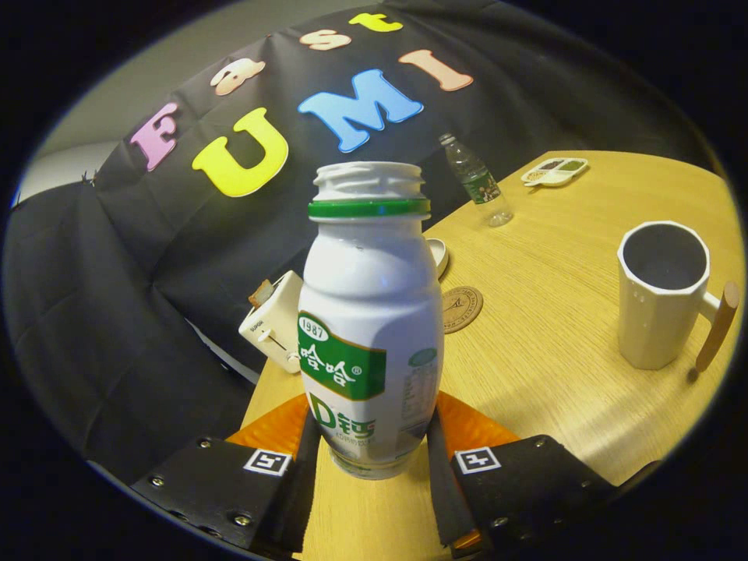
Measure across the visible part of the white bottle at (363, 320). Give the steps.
True size ≈ 4.7 cm
Endpoints: (298, 320), (441, 320)
Size in the image = 441 - 298 = 143 px
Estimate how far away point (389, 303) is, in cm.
7.3
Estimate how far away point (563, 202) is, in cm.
35.5
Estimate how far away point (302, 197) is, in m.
0.67
